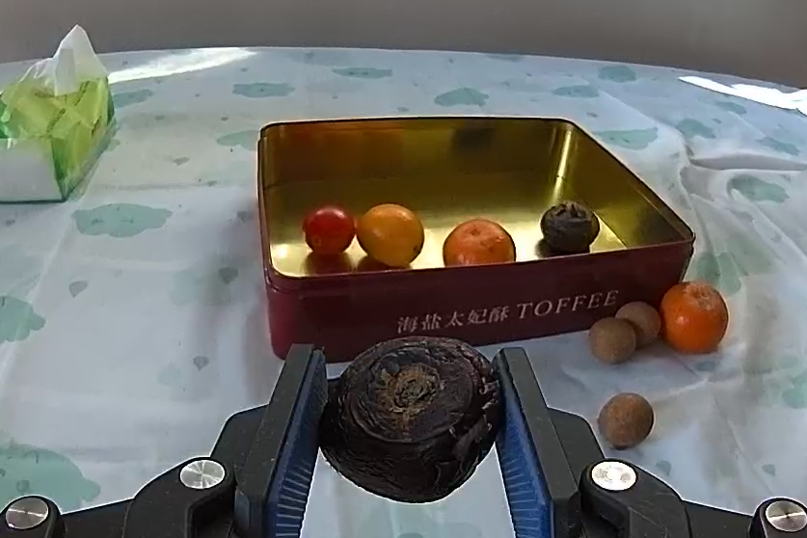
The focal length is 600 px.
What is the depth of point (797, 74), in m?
0.939
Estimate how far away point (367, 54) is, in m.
0.712
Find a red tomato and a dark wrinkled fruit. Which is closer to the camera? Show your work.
Red tomato: at (330, 227), depth ≈ 34.0 cm
Dark wrinkled fruit: at (410, 418), depth ≈ 10.2 cm
Compare the depths: 10.2 < 34.0
Closer: dark wrinkled fruit
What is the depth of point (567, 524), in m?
0.072
